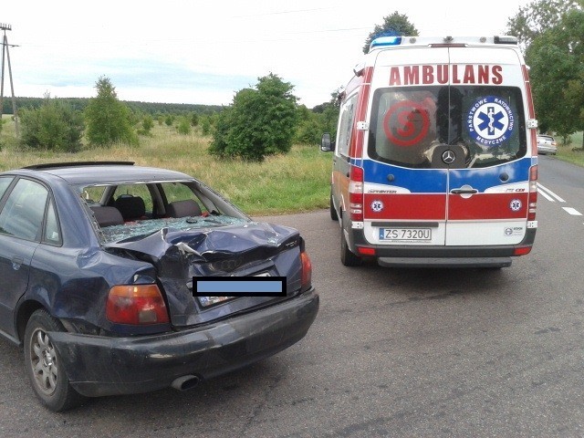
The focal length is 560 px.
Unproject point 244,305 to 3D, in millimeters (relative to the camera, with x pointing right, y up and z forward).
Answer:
(-296, -533, 3449)

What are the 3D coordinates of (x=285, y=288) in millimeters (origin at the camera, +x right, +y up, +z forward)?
(-45, -464, 3707)

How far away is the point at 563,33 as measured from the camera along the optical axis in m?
42.1

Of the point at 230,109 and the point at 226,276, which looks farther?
the point at 230,109

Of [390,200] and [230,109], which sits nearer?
[390,200]

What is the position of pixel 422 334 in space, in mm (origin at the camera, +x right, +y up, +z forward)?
(1117, -991, 4793)

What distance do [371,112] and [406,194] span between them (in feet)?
3.02

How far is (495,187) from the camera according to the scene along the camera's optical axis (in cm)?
568

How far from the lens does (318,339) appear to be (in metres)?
4.67

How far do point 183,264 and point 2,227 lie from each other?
1.70 metres

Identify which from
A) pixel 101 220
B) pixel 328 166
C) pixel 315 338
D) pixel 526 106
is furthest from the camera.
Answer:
pixel 328 166

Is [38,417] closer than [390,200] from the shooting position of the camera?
Yes

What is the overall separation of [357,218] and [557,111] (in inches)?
1675

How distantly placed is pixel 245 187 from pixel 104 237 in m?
12.4

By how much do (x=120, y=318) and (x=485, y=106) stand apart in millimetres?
4254

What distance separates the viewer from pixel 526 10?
65.1 metres

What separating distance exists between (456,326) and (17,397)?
3553 mm

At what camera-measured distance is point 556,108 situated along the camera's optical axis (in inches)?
1692

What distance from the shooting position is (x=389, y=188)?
5762mm

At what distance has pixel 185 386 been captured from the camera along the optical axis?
316cm

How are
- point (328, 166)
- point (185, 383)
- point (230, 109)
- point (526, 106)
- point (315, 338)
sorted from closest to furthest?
point (185, 383), point (315, 338), point (526, 106), point (328, 166), point (230, 109)

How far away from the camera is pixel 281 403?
359cm

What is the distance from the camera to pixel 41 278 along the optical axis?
3.44 m
